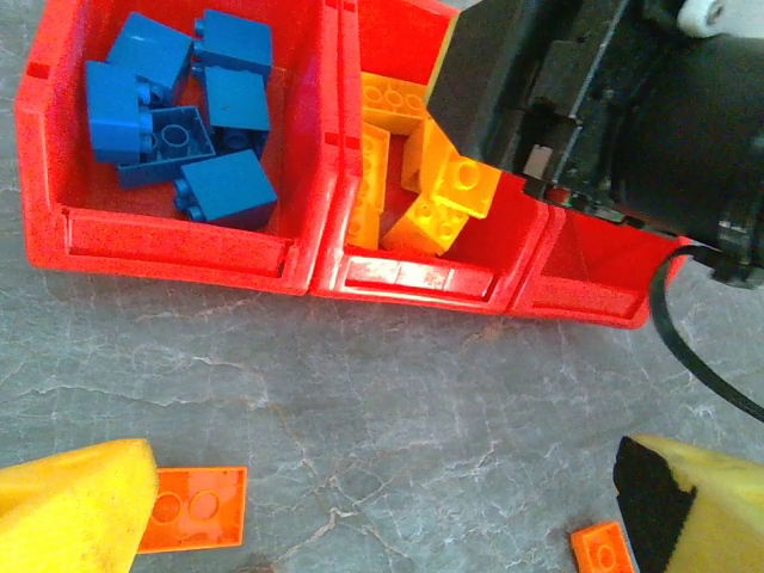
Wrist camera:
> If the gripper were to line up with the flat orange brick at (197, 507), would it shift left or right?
left
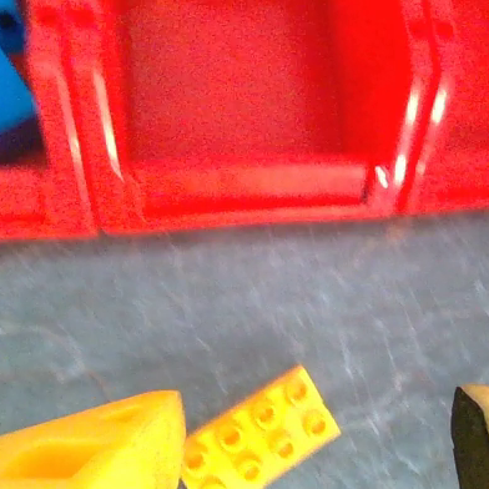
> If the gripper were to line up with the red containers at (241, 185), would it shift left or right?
left
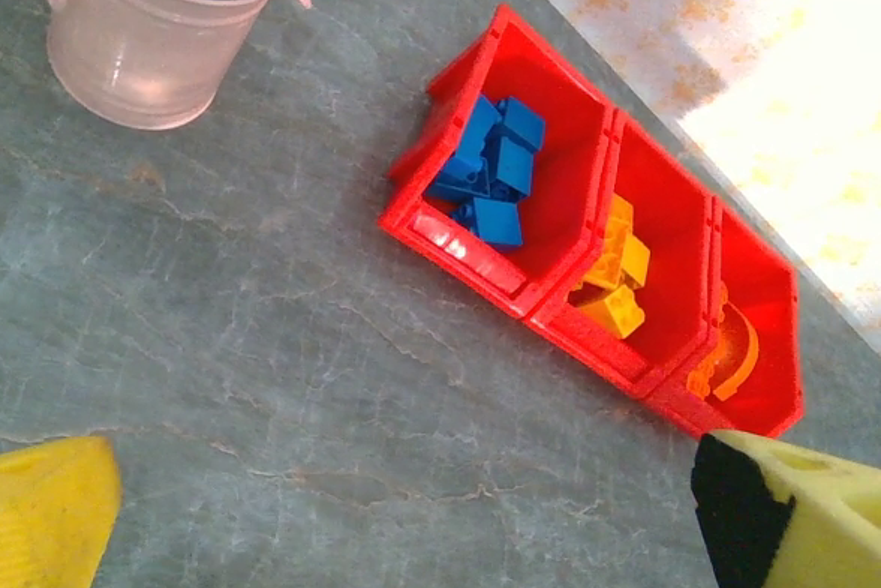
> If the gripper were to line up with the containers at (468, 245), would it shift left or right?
right
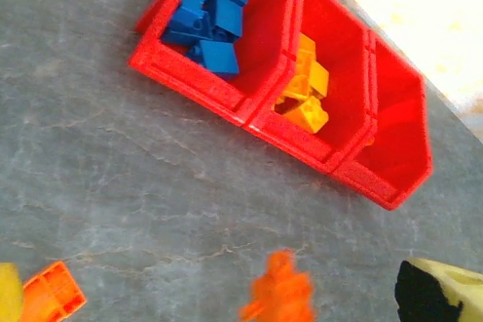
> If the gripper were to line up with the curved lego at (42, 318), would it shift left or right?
left
